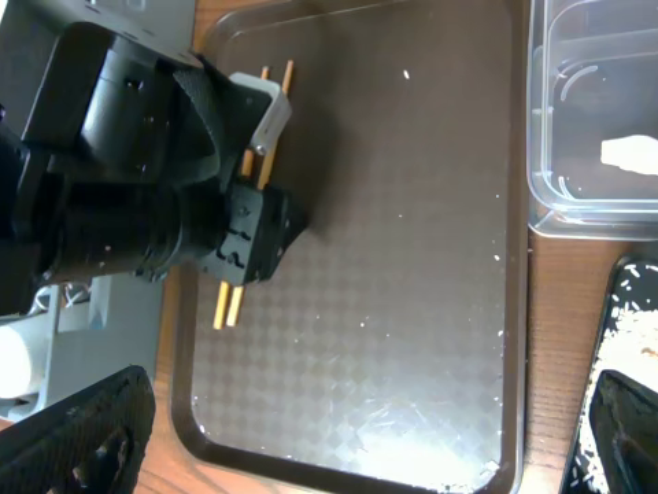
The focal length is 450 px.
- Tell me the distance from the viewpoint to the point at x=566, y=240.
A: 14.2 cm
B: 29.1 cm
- B
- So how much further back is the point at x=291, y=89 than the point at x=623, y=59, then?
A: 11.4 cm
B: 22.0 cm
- A
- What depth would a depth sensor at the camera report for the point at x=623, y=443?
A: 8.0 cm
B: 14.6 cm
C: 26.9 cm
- A
